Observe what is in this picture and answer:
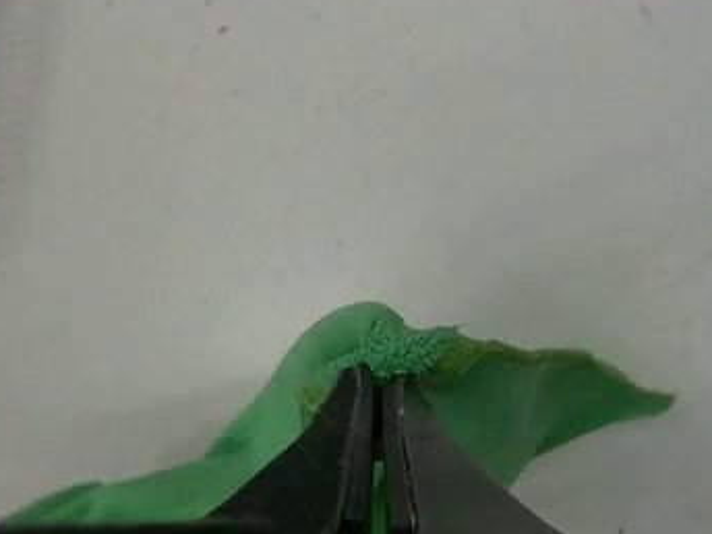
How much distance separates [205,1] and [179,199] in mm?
137

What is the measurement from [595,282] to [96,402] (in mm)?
344

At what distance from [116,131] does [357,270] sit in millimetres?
218

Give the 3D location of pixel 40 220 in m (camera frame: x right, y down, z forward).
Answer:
(-0.231, -0.034, 0.605)

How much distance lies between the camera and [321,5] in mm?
517

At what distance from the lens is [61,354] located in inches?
22.87

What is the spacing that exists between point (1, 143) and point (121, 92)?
12.0 cm

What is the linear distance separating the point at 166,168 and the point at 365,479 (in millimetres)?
493

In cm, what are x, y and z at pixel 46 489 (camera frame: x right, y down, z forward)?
(-21.6, 15.6, 57.2)

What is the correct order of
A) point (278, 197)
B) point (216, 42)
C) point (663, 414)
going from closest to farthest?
point (663, 414) < point (278, 197) < point (216, 42)

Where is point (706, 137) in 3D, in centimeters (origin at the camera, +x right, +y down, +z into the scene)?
(17.7, -6.5, 40.5)

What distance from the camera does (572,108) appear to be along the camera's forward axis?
0.438m

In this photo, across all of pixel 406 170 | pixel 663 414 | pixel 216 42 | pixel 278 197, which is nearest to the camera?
pixel 663 414

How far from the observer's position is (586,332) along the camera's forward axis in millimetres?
420

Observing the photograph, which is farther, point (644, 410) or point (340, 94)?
point (340, 94)

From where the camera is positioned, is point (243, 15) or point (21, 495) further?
point (21, 495)

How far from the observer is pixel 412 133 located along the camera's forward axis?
47.8cm

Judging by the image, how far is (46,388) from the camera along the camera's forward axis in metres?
0.583

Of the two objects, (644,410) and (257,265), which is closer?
(644,410)

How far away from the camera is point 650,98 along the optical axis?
0.420m

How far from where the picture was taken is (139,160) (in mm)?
569

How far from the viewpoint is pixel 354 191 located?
1.611 ft

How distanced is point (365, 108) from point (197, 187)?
0.421 feet
